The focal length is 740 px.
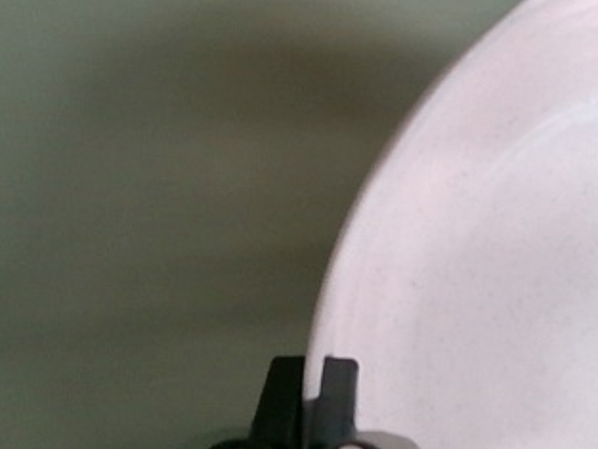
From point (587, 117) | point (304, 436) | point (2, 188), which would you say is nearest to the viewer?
point (304, 436)

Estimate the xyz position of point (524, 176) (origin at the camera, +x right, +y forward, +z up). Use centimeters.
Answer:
(5.4, 17.3, 1.1)

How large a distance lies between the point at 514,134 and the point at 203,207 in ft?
0.442

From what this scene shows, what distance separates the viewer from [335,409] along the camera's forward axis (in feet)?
0.463

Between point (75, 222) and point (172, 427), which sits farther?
point (172, 427)

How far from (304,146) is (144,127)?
2.30 inches

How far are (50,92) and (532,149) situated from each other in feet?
0.520

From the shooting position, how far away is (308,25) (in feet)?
0.864

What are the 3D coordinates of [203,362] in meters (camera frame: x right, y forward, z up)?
(-0.035, 0.289, -0.051)

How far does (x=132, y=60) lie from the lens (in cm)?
25.1

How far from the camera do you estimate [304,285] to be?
291mm

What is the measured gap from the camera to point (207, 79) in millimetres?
259

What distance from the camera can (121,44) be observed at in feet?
0.815

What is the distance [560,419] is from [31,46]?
0.640 feet

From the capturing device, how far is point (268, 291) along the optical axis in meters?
0.288

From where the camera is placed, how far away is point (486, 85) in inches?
6.25

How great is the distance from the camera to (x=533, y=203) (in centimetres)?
17.6

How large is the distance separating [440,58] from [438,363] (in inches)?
5.61

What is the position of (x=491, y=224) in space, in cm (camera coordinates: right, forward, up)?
(4.6, 17.4, 0.0)

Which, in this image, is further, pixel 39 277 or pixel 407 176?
pixel 39 277

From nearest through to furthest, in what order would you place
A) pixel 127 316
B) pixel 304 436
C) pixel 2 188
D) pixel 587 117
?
pixel 304 436, pixel 587 117, pixel 2 188, pixel 127 316
